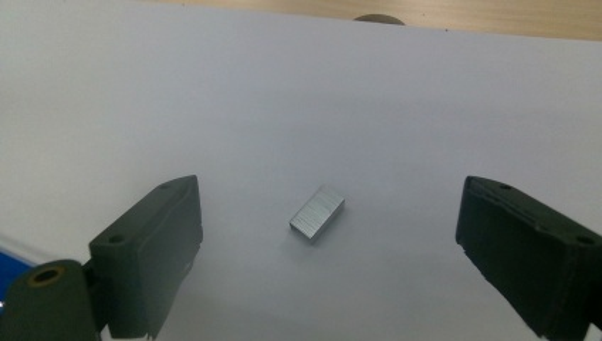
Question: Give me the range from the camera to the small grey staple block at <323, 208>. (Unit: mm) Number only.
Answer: 135

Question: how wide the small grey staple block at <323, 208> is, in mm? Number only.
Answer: 13

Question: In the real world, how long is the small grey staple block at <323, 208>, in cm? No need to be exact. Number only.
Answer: 2

